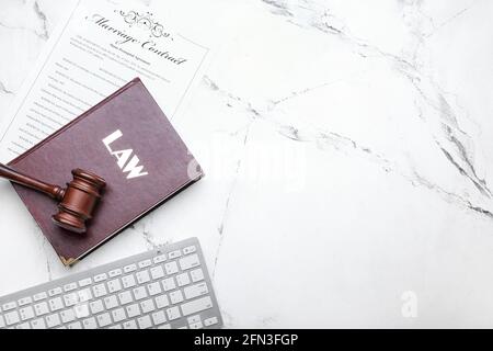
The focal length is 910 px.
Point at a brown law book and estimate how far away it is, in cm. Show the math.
Pixel: (112, 157)
Edges: (37, 221), (169, 122)
Apparent span = sqrt((169 - 37)^2 + (221 - 122)^2) = 165 px
Actual span ≈ 21.0 cm
Depth = focal length * actual span / apparent span = 910 * 21.0 / 165 = 115.8 cm
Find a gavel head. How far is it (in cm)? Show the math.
Pixel: (79, 201)
Edges: (65, 228), (92, 173)
Apparent span = sqrt((92 - 65)^2 + (228 - 173)^2) = 61 px
Actual span ≈ 7.6 cm
Depth = focal length * actual span / apparent span = 910 * 7.6 / 61 = 113.4 cm
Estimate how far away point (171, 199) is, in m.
1.175
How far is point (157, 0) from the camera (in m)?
1.195
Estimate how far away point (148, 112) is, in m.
1.173
